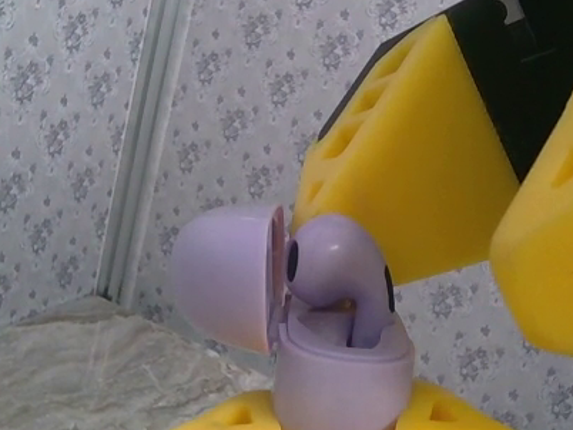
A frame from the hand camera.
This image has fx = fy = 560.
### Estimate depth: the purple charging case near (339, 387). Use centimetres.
7.4 centimetres

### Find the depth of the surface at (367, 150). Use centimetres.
10.8 centimetres

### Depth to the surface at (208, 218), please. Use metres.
0.085 metres

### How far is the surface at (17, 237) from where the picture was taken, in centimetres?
70.6 centimetres

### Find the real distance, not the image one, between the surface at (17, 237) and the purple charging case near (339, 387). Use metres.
0.716 metres

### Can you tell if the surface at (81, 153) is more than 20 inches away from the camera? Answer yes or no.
yes

